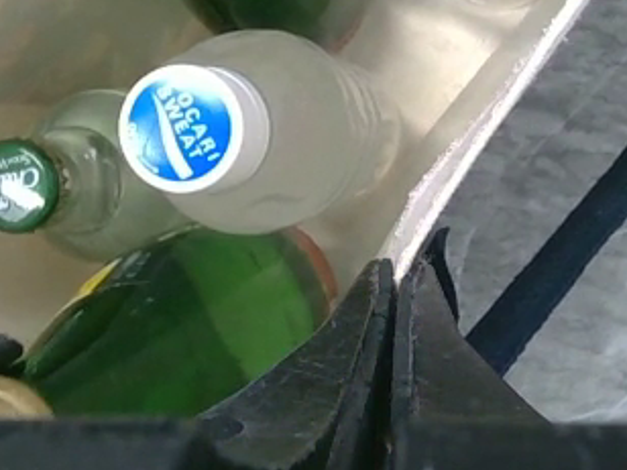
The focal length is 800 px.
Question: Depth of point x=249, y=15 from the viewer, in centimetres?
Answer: 28.9 centimetres.

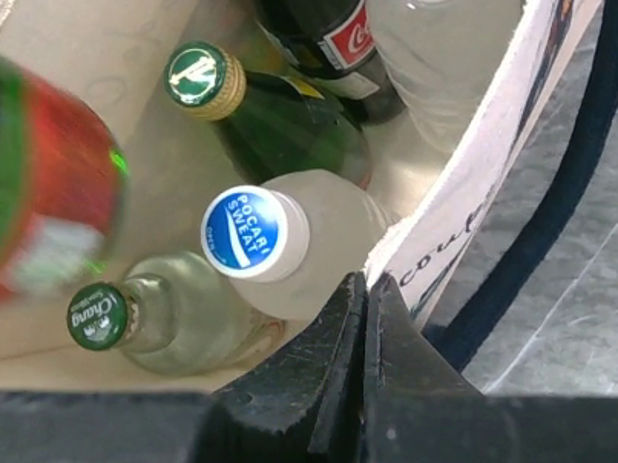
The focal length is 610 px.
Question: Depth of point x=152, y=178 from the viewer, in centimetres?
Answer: 30.3 centimetres.

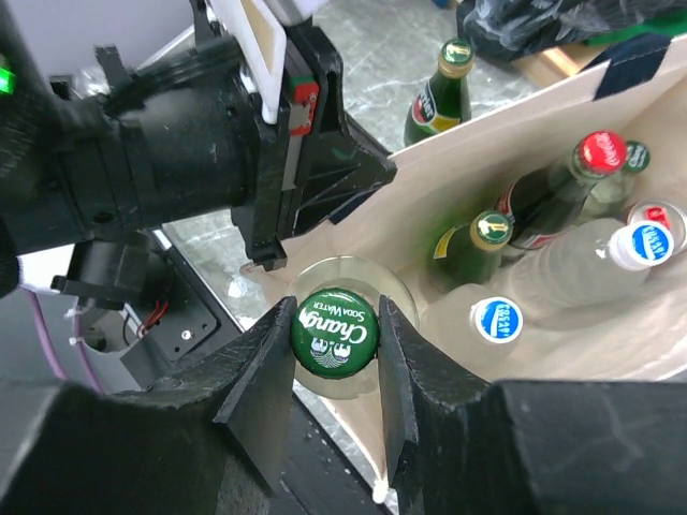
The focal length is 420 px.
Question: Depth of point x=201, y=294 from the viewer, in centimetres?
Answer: 49.7 centimetres.

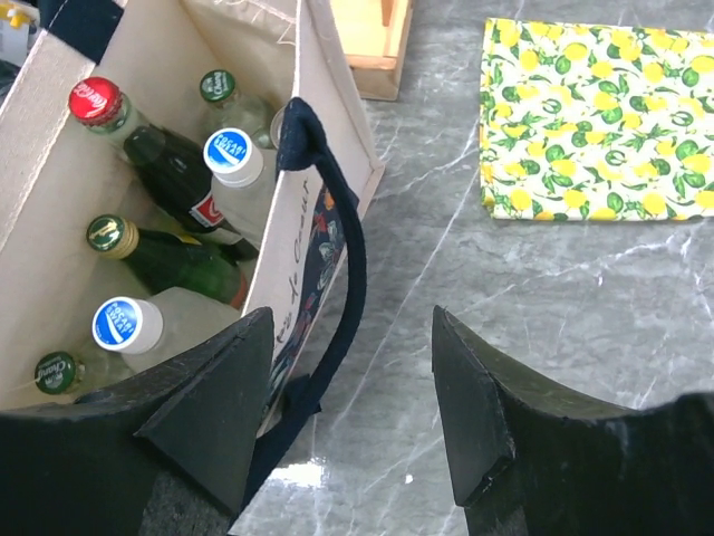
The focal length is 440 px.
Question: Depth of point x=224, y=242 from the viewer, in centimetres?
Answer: 39.9 centimetres.

